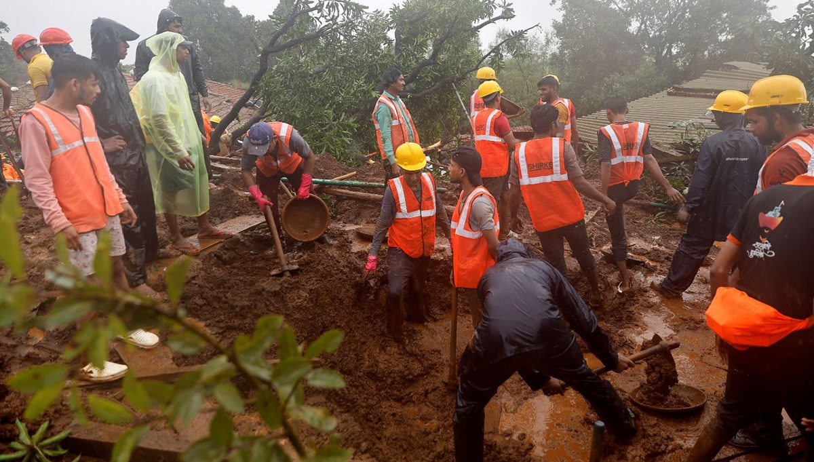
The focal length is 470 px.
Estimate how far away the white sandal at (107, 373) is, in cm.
305.9
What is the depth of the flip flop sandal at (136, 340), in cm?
346.7
